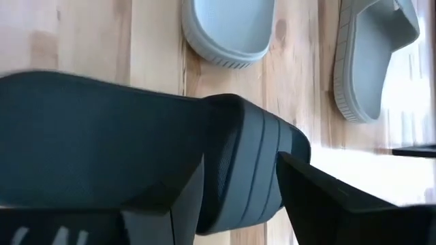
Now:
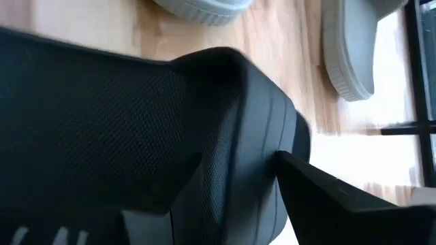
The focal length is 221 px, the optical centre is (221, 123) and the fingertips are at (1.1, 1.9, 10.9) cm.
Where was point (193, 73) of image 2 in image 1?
[212, 106]
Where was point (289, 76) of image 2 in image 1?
[299, 100]
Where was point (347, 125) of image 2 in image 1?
[353, 143]
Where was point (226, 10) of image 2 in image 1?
[247, 60]
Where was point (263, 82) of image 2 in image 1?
[257, 111]
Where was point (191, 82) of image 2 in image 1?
[211, 111]
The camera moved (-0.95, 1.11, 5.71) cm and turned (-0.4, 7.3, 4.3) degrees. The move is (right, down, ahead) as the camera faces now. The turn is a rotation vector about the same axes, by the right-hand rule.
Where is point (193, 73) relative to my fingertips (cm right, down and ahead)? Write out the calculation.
Same point in image 1: (212, 106)
Lens distortion: small
Without the rotation = (212, 106) rotated by (0.4, -7.3, -4.3) degrees = (182, 106)
Parallax in y = 106 - 73 = 33 px
Pixels from centre = 106 - 123 = -17 px
Depth = (focal length * move down - pixels from centre * move ahead) / parallax = (221 * 1.11 - (-17) * 5.71) / 33 = (245.31 - (-97.07)) / 33 = 342.38 / 33 = 10.4 cm
Right of the camera = (x - centre x) * depth / focal length = (193 - 221) * 10.4 / 221 = -1.3 cm
Down from the camera = (y - centre y) * depth / focal length = (73 - 123) * 10.4 / 221 = -2.4 cm
Offset = (right, down, depth) - fingertips = (-1.3, -2.4, 10.4) - (1.1, 1.9, 10.9) = (-2.4, -4.3, -0.5) cm
Between the fingers? no
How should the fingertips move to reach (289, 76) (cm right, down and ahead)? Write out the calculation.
Same point in image 1: (299, 100)
Lens distortion: small
Without the rotation = (299, 100) rotated by (0.4, -7.3, -4.3) degrees = (267, 95)
Parallax in x = 267 - 289 = -22 px
Pixels from centre = 267 - 221 = 46 px
Depth = (focal length * move right - pixels from centre * move ahead) / parallax = (221 * (-0.95) - 46 * 5.71) / (-22) = (-209.95 - 262.66) / (-22) = -472.61 / (-22) = 21.5 cm
Right of the camera = (x - centre x) * depth / focal length = (289 - 221) * 21.5 / 221 = 6.6 cm
Down from the camera = (y - centre y) * depth / focal length = (76 - 123) * 21.5 / 221 = -4.6 cm
Offset = (right, down, depth) - fingertips = (6.6, -4.6, 21.5) - (1.1, 1.9, 10.9) = (5.5, -6.5, 10.6) cm
Between the fingers? no
